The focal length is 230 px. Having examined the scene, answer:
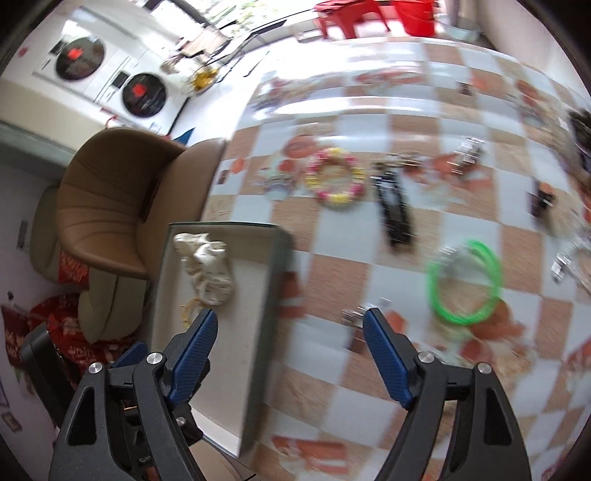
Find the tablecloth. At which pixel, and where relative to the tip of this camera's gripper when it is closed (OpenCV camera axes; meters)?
(351, 413), offset (0.063, 0.129, 0.057)

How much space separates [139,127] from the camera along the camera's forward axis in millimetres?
1476

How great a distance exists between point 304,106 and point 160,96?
220.2cm

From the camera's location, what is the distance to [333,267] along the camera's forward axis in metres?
0.23

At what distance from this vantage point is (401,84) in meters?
0.22

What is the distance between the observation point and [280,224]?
0.27 meters

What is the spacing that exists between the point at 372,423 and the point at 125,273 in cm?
77.0

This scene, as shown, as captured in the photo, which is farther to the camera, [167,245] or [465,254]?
[167,245]

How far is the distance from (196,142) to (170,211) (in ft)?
3.87

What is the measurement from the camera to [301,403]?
0.21m

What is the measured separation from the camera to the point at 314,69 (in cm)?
30.1

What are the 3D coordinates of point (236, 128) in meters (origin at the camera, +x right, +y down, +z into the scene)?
(-0.094, -0.222, 0.358)

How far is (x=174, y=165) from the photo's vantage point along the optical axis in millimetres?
676

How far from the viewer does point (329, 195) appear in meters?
0.24

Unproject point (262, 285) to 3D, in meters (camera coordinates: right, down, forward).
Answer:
(-0.032, 0.038, 0.263)

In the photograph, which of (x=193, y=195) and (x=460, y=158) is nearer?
(x=460, y=158)

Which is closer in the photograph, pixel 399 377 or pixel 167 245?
pixel 399 377

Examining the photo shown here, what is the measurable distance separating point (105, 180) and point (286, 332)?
905 millimetres

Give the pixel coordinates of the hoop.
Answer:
(463, 283)
